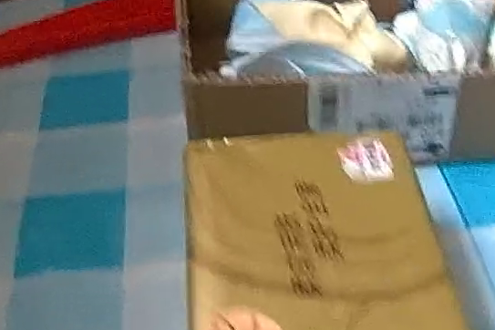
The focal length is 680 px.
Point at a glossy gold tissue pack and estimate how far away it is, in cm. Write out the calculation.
Pixel: (321, 274)
Edges: (189, 318), (464, 309)
Apparent size = √((464 − 189)² + (318 − 309)²) = 275 px
Actual size ≈ 9.3 cm
Depth = focal length × actual size ÷ apparent size = 680 × 9.3 ÷ 275 = 23.0 cm
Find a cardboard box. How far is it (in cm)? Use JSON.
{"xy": [389, 65], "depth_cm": 32.3}
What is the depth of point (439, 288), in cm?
22.4
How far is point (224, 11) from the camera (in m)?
0.42
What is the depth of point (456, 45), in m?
0.34
